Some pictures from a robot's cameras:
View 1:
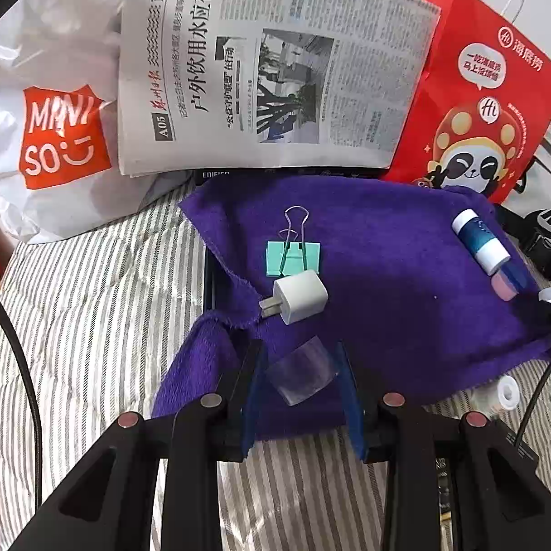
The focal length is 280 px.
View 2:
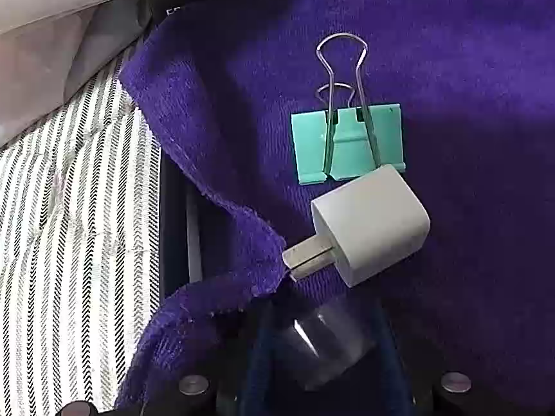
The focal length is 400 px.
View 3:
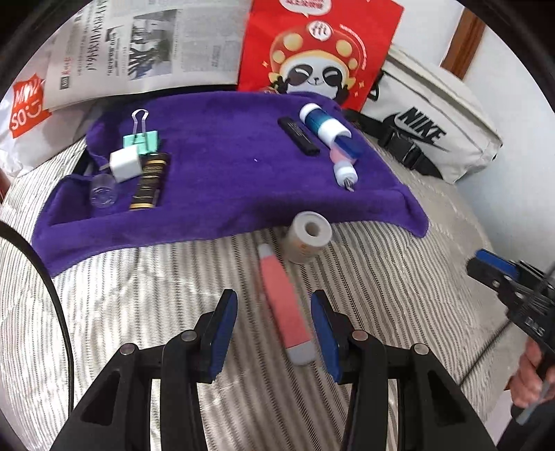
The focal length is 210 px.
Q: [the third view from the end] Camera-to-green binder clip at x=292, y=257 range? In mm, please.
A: Approximately 214 millimeters
